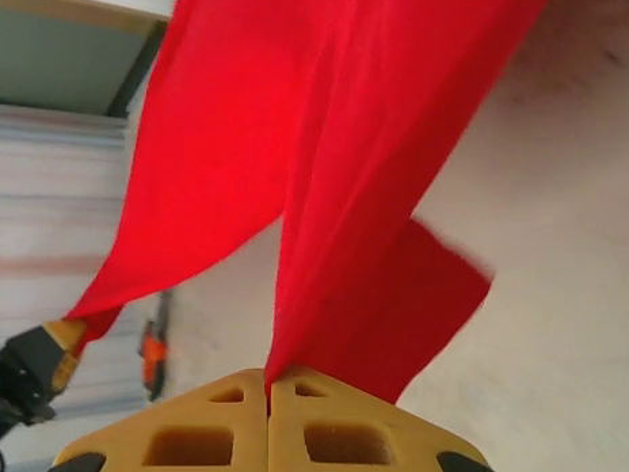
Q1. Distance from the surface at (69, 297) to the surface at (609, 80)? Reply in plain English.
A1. I'd say 31.9 inches.

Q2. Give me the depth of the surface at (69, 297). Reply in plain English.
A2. I'd say 33.1 inches.

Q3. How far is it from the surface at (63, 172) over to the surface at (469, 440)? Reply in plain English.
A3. Approximately 31.5 inches.

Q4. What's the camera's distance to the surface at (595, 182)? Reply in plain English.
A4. Its depth is about 10.4 inches.

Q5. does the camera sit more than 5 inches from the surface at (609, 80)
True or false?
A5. True.

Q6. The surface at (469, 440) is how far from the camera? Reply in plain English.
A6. 12.8 inches or so.

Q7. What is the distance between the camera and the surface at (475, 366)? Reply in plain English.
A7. It's about 12.6 inches away.

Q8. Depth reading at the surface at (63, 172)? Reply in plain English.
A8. I'd say 34.8 inches.

